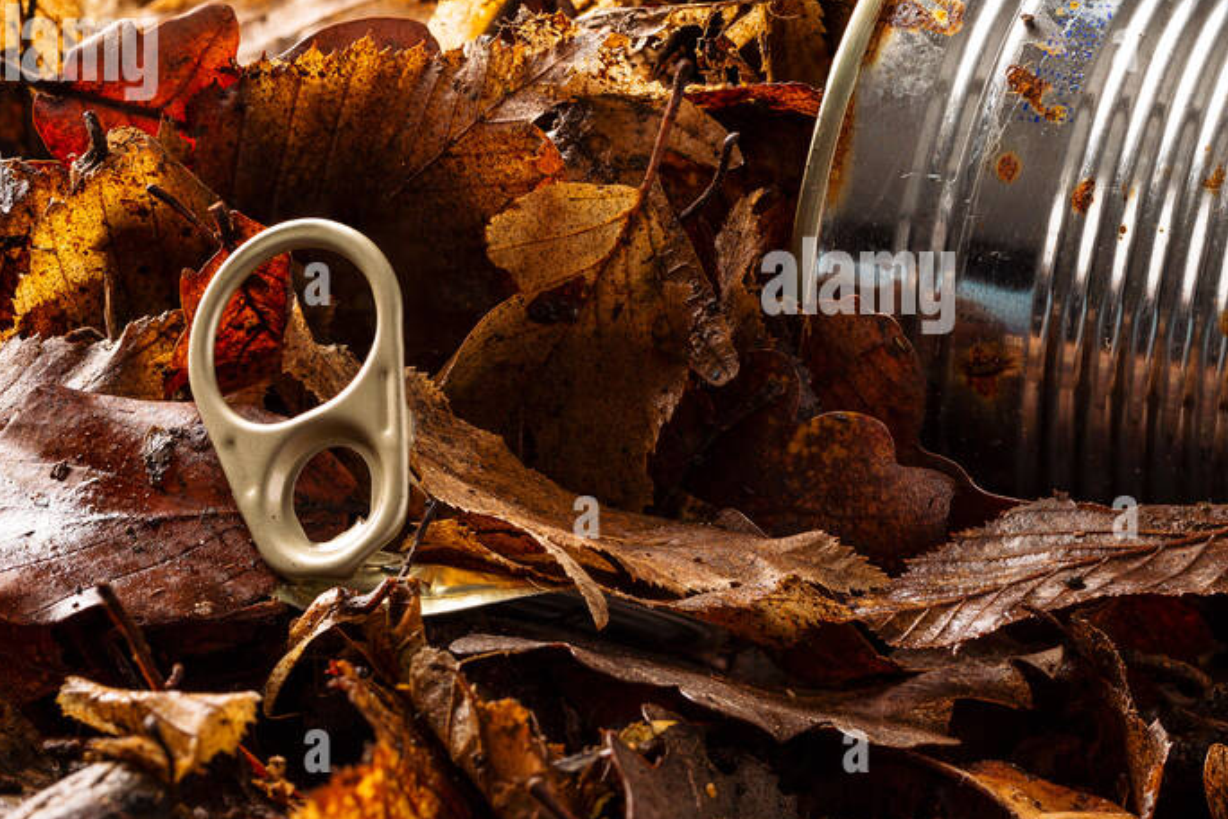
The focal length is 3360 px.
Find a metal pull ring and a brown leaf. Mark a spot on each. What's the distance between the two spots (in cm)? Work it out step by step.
Metal pull ring: at (318, 430), depth ≈ 31.6 cm
Brown leaf: at (1153, 563), depth ≈ 33.9 cm
Offset across the image ≈ 8.2 cm
Depth offset = 33.9 - 31.6 = 2.3 cm
Distance = √(offset across the image² + depth offset²) = √(8.2² + 2.3²) = 8.5 cm
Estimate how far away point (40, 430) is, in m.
0.322
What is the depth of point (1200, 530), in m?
0.344
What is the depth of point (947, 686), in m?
0.326
